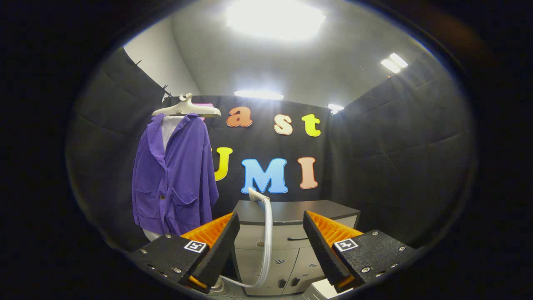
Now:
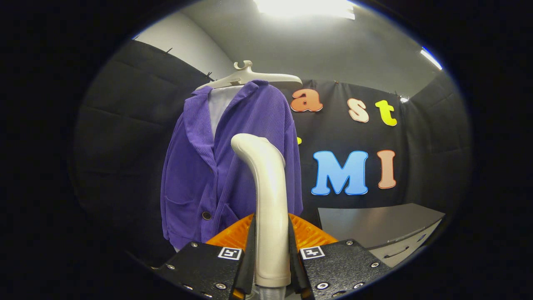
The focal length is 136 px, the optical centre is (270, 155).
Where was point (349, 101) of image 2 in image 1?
[277, 116]
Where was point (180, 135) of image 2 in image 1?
[144, 148]
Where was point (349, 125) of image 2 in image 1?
[274, 137]
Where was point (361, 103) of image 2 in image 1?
[287, 118]
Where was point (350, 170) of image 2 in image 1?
[272, 173]
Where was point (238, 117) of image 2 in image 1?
[178, 139]
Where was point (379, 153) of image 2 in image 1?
[299, 160]
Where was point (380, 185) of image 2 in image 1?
[302, 185]
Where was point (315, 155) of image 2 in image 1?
[243, 162]
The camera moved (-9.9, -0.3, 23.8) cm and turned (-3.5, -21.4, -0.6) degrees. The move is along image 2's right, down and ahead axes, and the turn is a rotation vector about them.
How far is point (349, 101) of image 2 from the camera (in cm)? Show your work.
In image 1: (277, 116)
Lens distortion: too large to triangulate
Depth by eye ≈ 82.5 cm
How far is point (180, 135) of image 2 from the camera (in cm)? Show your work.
In image 1: (144, 148)
Lens distortion: too large to triangulate
Depth by eye ≈ 31.5 cm
